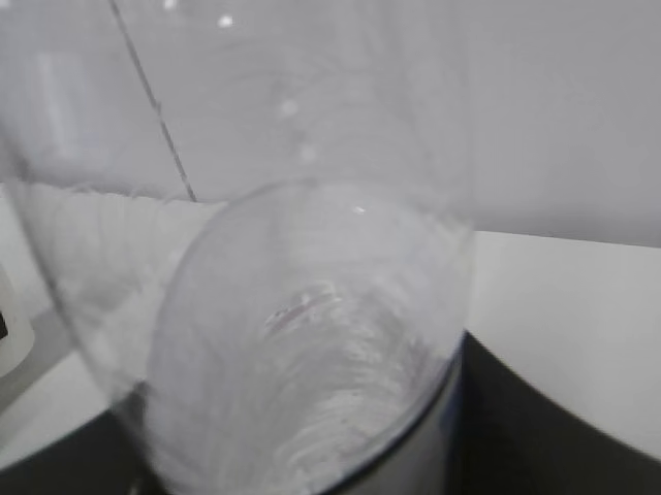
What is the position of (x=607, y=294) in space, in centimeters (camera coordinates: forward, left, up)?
(30.0, -16.1, -3.9)

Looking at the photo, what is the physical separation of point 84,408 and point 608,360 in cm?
30.7

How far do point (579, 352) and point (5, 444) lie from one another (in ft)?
1.105

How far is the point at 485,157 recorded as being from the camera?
1.177 feet

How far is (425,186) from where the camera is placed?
392mm

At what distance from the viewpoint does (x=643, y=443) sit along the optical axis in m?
0.225

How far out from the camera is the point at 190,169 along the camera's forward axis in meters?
0.504

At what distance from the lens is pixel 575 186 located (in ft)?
1.121

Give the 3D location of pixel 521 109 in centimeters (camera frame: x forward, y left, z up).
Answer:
(32.8, -12.1, 7.7)

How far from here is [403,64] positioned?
1.132 ft

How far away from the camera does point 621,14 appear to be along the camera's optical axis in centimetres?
27.3

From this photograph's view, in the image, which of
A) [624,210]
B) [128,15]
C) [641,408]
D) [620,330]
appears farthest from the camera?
[128,15]

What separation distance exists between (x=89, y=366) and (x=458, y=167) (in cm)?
29.6

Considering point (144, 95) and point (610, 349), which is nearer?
point (610, 349)

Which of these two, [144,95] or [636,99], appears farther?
[144,95]

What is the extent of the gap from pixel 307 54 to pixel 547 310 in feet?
0.788

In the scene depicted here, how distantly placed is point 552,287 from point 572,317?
27 millimetres

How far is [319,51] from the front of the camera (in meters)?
0.368

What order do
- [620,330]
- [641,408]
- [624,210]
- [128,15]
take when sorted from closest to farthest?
1. [641,408]
2. [620,330]
3. [624,210]
4. [128,15]

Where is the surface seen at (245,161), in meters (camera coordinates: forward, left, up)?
(0.462, 0.080, 0.062)

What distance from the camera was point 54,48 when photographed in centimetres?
48.9

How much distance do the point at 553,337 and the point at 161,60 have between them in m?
0.376
